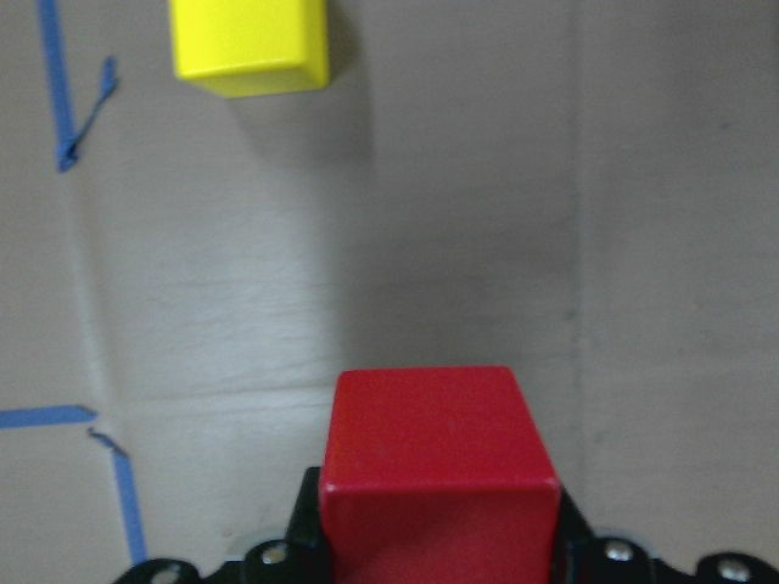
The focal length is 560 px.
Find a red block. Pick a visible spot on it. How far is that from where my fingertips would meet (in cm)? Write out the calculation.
Where the fingertips would meet: pixel (436, 496), depth ≈ 16.0 cm
Red block: pixel (440, 487), depth ≈ 11.3 cm
Forward = object depth − fingertip depth = 11.3 − 16.0 = -4.7 cm
Right of the fingertips ≈ -0.3 cm
Down from the fingertips ≈ -1.9 cm
Distance = √(forward² + right² + down²) = √((-4.7)² + (-0.3)² + (-1.9)²) = 5.1 cm
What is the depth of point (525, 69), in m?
0.23
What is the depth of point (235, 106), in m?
0.24
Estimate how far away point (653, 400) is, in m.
0.25
